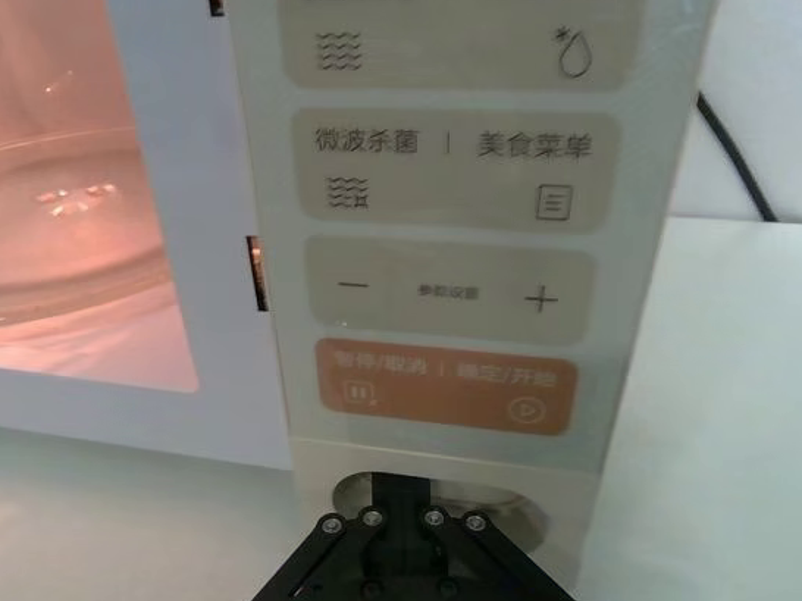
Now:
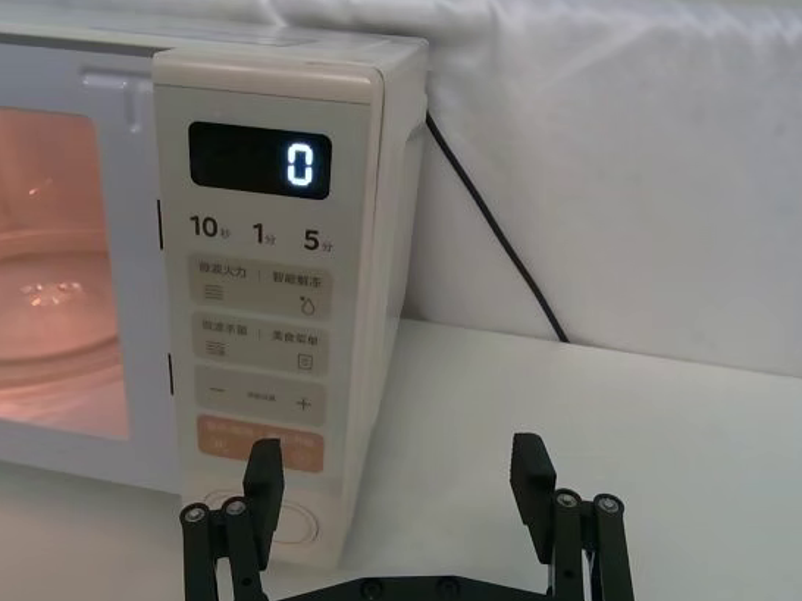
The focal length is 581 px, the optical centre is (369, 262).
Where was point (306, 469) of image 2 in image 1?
[533, 430]
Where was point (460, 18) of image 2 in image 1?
out of view
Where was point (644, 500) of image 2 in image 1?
out of view
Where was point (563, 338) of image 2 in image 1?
[770, 217]
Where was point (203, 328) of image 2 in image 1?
[318, 149]
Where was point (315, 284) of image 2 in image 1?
out of view
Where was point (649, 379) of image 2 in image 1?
out of view
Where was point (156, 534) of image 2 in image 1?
[256, 529]
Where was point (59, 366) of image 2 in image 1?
[89, 289]
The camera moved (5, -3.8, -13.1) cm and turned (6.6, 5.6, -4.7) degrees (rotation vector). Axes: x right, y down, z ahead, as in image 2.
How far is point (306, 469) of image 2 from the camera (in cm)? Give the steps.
Same point in image 1: (533, 430)
Lens distortion: small
Corrected for the turn = (533, 430) rotated by (-6.6, -5.6, 4.7) degrees = (461, 512)
Shift in x = 461 − 306 = 155 px
Pixels from centre = 461 − 369 = 92 px
Depth = (focal length × move right − pixels from centre × move ahead) / shift = (581 × 5 − 92 × (-13.1)) / 155 = (2905 − (-1205.2)) / 155 = 4110.2 / 155 = 26.5 cm
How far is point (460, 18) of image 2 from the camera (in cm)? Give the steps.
Same point in image 1: out of view, so can't triangulate
Depth ≈ 43.9 cm
